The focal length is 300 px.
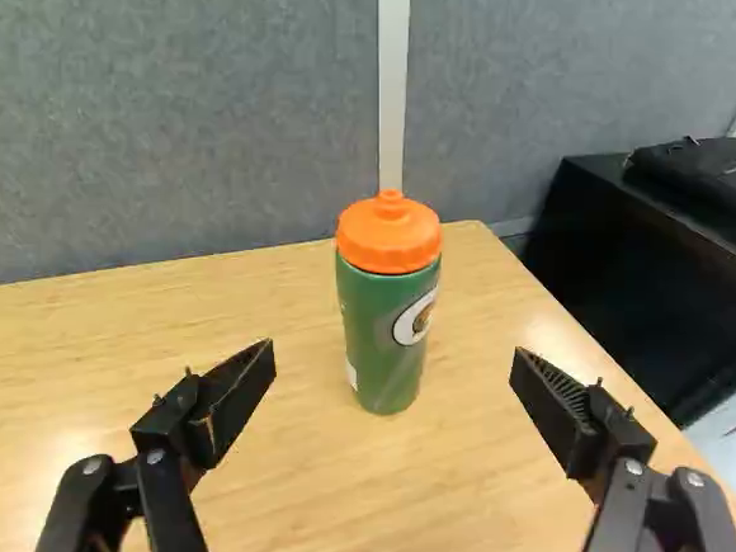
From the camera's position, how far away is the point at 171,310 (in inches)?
16.75

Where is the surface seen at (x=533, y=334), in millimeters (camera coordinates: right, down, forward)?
(214, 76, 375)

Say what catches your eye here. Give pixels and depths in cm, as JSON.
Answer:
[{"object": "green bottle", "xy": [381, 321], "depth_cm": 21.1}, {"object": "wooden table", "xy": [267, 472], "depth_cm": 27.1}]

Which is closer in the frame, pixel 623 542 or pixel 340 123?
pixel 623 542

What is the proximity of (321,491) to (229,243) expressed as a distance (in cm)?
42.1

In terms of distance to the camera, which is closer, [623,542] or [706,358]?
[623,542]

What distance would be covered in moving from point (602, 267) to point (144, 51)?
74.3 centimetres

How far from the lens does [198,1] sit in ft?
1.16

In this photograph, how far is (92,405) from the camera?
1.069ft

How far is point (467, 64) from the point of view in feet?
1.45

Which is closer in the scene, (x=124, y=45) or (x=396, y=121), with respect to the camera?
(x=124, y=45)

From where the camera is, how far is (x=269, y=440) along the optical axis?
29.2cm

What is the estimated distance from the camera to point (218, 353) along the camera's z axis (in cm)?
37.1

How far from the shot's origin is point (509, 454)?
270 millimetres

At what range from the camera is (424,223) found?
0.19 meters

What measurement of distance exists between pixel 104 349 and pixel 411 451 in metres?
0.38

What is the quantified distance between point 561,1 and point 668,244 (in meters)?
0.38

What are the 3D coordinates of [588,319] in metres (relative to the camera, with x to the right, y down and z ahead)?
(0.443, 0.088, 0.574)
